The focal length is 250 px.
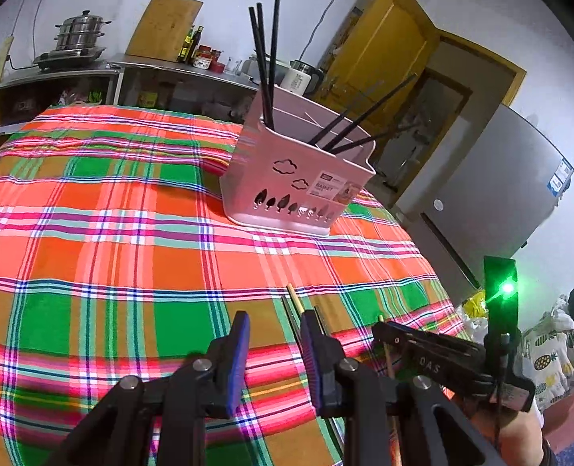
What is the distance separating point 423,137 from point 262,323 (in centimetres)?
428.4

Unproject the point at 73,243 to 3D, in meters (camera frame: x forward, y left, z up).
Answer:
(0.143, 0.173, -0.004)

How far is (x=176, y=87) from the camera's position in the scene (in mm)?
1172

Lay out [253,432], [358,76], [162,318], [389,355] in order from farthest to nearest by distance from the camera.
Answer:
[358,76], [389,355], [162,318], [253,432]

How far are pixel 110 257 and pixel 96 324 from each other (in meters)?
0.06

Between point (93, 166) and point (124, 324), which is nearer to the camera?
point (124, 324)

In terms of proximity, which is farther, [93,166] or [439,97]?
[439,97]

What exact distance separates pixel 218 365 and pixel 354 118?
1887 millimetres

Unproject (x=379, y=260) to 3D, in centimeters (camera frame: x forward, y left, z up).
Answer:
(34.6, -13.8, -3.9)

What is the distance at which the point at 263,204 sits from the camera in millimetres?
264

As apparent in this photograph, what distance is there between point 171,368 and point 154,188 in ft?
0.61

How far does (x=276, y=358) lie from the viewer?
168 millimetres

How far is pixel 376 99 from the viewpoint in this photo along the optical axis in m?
1.59

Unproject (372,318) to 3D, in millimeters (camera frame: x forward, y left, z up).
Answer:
(250, -96, -93)

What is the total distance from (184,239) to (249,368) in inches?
4.89

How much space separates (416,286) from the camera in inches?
13.18

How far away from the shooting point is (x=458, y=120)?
216.2 cm

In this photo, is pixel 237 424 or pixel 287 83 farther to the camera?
pixel 287 83

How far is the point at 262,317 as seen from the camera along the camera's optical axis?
0.623 feet

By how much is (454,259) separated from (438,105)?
294.6cm

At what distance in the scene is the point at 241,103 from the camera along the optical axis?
4.745 feet

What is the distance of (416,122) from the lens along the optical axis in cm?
323.5

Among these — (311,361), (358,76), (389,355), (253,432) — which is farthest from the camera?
(358,76)
